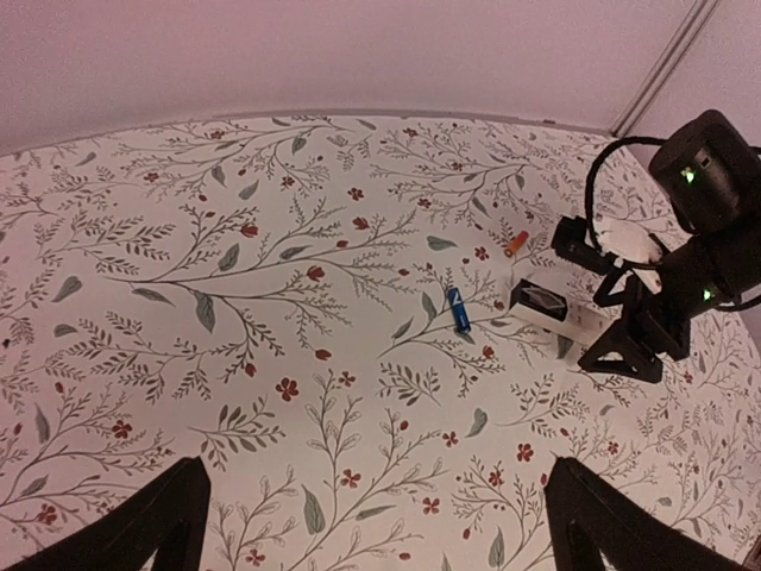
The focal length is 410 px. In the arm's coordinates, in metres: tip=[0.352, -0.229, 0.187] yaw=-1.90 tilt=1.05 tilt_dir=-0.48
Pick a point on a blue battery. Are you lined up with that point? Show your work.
Blue battery: pixel (456, 300)
Going straight down, the gripper lands at: (309, 508)
Gap right in the image ≈ 0.116 m
Gap up in the image ≈ 0.177 m
Image right, in the arm's axes = (cos(yaw), sin(yaw)) = (cos(-1.90), sin(-1.90)) = (-0.323, -0.946)
Image up, in the arm's axes = (-sin(yaw), cos(yaw)) = (0.946, -0.323)
Move = gap right × image right + gap up × image up = 0.116 × (-0.323, -0.946) + 0.177 × (0.946, -0.323) = (0.130, -0.167) m
Target = tip + move = (0.352, -0.229) + (0.130, -0.167) = (0.482, -0.396) m
Distance to move = √(0.130² + (-0.167)²) = 0.212 m
Lined up (within 0.02 m)? 0.212 ≥ 0.02, so no
